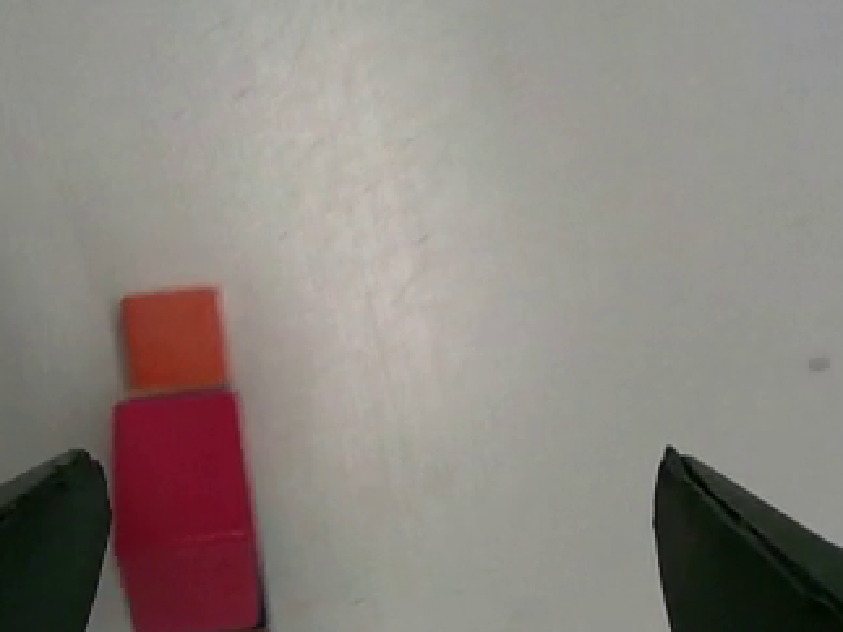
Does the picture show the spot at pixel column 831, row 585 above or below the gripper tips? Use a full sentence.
The spot at pixel column 831, row 585 appears below the gripper tips in the picture.

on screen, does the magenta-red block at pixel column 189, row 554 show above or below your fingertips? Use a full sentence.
The magenta-red block at pixel column 189, row 554 appears below the fingertips in the camera image.

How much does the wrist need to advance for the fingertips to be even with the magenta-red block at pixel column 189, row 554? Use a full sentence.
The remaining forward travel before the fingers are even with the magenta-red block at pixel column 189, row 554 is 3.3 cm.

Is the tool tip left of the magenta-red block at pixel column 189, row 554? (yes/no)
no

